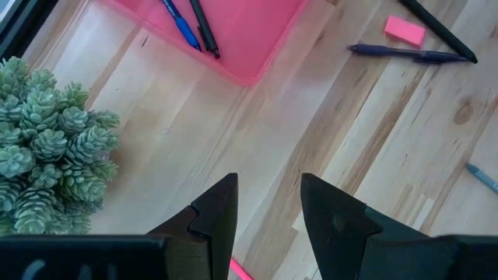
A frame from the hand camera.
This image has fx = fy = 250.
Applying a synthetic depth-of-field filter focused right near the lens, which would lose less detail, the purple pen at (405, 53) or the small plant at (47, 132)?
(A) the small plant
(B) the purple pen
(A) the small plant
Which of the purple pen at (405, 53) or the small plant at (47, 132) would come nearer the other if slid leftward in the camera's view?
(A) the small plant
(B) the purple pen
(B) the purple pen
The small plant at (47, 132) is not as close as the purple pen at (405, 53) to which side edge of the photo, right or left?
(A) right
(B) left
(A) right
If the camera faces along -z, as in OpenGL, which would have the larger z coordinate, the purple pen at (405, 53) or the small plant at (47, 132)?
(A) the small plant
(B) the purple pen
(A) the small plant
